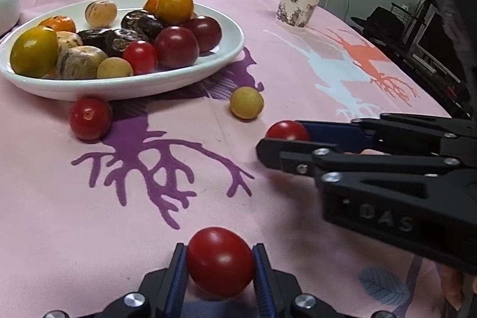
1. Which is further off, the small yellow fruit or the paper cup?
The paper cup
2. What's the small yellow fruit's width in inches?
Roughly 1 inch
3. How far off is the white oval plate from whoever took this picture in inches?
Roughly 7 inches
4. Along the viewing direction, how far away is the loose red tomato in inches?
Roughly 6 inches
